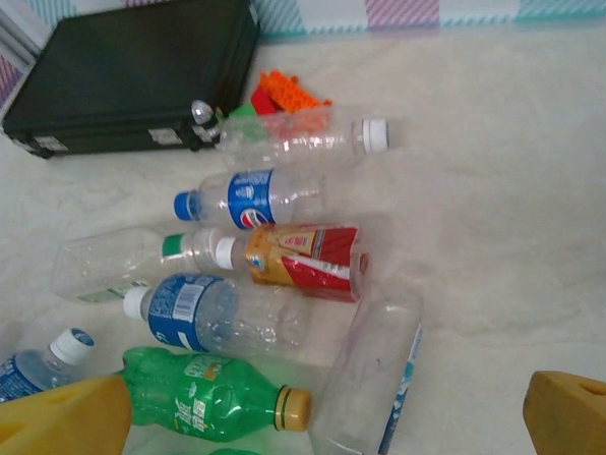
**If the robot grabbed at the view's centre and missed the white cap at (73, 345), on which side of the white cap at (73, 345) did that attempt land, left or right?**
Right

**Is it wrong to say the white cap at (73, 345) isn't to the right of the green plastic bottle at (214, 397)?**
No

